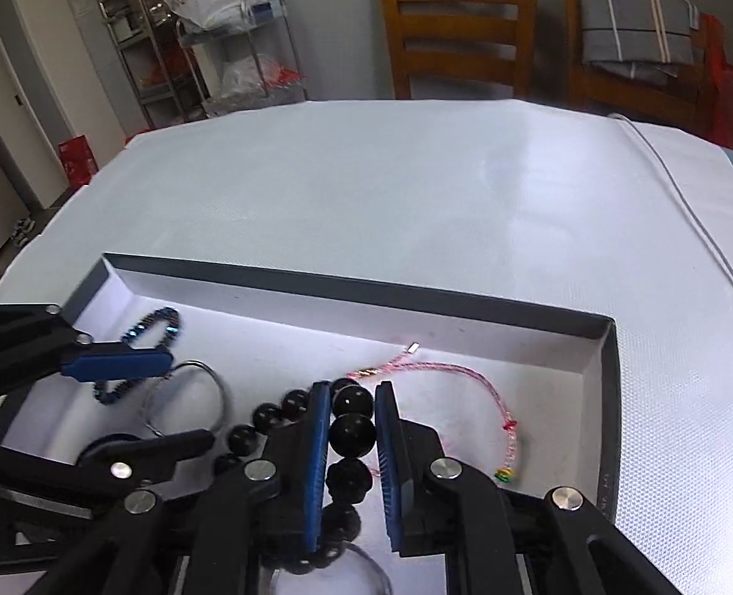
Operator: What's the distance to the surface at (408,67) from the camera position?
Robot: 93.4 centimeters.
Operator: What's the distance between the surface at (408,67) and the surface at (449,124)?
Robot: 75.8 centimeters.
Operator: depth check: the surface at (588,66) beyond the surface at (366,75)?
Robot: No.
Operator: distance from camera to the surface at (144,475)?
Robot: 12.3 centimeters.
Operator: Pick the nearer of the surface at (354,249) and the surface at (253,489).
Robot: The surface at (253,489).
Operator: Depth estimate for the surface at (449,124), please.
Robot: 33.8 centimeters.
